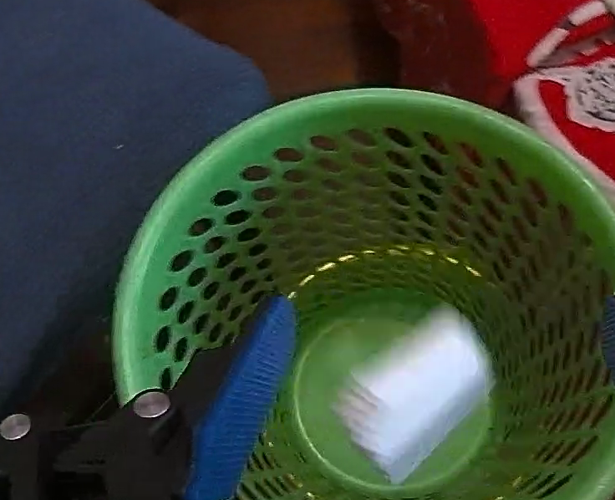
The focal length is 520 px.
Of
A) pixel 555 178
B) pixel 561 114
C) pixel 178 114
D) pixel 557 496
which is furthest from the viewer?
pixel 178 114

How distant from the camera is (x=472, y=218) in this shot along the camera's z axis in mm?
328

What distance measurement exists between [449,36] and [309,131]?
21.1 centimetres

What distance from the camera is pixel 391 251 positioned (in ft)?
1.335

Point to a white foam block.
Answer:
(414, 392)

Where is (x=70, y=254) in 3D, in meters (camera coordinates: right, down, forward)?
(-0.144, 0.008, 0.289)

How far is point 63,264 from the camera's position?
0.941ft

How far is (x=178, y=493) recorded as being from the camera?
6.8 centimetres

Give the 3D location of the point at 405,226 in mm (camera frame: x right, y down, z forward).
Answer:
(71, -17, 372)

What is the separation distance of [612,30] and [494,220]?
0.498ft

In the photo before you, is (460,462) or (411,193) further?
(460,462)

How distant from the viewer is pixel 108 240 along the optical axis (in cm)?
29.4

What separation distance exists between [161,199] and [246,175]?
0.182 ft

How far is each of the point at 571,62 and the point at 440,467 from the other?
338mm

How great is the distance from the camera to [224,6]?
1.056 metres

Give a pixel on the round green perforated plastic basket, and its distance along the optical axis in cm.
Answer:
(157,229), 26.4 cm

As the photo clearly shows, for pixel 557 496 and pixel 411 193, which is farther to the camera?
pixel 411 193

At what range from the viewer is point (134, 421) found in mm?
82

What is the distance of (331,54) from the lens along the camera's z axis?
0.942m
